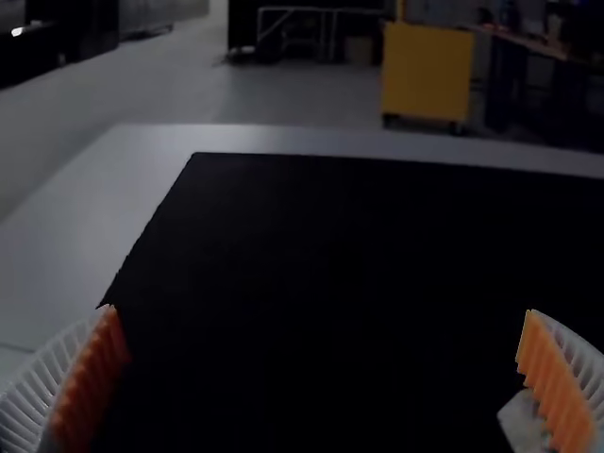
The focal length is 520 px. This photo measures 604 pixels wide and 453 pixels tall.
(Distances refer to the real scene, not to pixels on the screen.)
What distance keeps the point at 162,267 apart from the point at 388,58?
3466mm

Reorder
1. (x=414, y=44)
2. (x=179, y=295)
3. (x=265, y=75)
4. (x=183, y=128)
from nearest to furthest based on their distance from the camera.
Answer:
(x=179, y=295) → (x=183, y=128) → (x=414, y=44) → (x=265, y=75)

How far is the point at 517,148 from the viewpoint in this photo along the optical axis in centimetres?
104.3

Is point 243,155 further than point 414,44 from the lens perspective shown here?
No

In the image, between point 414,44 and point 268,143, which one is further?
point 414,44

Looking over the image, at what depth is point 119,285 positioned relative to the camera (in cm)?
49.2

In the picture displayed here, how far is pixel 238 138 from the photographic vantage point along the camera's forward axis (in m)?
0.966

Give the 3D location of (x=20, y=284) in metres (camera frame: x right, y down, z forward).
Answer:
(-0.336, 0.053, 0.477)

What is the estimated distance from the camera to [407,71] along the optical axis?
3694mm

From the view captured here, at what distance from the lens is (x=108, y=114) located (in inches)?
161.65

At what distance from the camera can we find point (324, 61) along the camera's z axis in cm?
643.0

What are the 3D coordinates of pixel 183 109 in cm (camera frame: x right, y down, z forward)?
(-122.0, -108.4, 422.8)

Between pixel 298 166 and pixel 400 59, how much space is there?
123.13 inches

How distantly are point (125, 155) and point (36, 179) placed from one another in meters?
2.467

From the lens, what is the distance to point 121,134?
98.2 cm

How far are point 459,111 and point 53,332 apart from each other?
3.774 m

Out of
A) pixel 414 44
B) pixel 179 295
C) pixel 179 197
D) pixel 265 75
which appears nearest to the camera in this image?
pixel 179 295

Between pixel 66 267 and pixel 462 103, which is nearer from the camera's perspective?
pixel 66 267

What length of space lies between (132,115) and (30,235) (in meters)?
3.833

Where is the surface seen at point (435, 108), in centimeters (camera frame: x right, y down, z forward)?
(84.0, -97.8, 381.1)

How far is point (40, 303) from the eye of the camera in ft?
1.485

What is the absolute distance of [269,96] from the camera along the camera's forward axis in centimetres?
470.7

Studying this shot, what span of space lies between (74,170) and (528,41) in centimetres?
334.0
